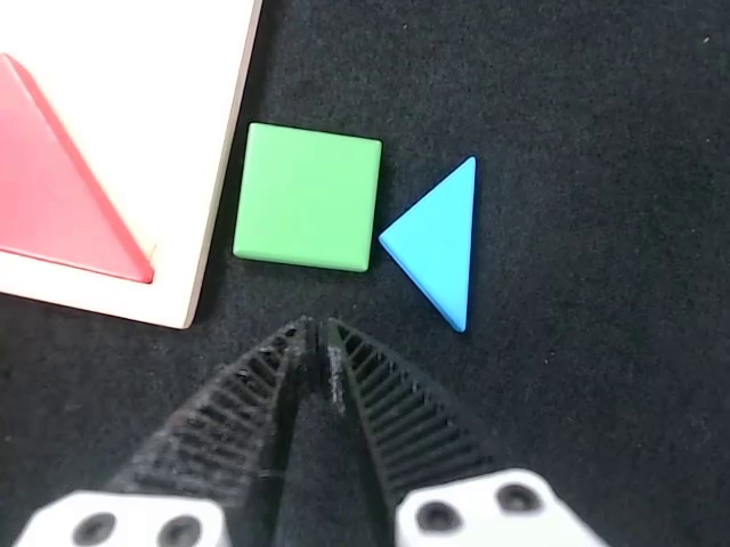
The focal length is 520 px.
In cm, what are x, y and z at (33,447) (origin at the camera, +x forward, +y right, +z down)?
(14.2, -8.9, 5.0)

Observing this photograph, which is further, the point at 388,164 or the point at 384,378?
the point at 388,164

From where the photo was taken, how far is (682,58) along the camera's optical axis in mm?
161

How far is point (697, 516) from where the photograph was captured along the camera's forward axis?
153 millimetres

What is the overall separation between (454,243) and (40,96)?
4.72 inches

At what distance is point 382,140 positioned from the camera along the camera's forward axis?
153 millimetres

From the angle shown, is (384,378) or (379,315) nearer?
(384,378)

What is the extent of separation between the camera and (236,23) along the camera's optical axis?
148 mm

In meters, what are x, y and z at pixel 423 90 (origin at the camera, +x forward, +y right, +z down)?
(0.155, 0.020, -0.052)

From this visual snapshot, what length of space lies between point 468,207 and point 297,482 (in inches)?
3.58

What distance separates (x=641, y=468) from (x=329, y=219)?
117mm

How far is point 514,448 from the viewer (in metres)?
0.151

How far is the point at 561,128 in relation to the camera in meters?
0.157

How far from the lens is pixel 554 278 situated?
0.155 m

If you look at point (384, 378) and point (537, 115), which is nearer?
point (384, 378)

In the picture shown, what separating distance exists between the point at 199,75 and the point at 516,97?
0.093 meters

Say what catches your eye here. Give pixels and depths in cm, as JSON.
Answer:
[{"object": "green square", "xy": [306, 197], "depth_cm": 14.2}, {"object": "light blue triangle", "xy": [444, 242], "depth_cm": 14.5}]

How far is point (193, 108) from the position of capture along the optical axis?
5.83 inches
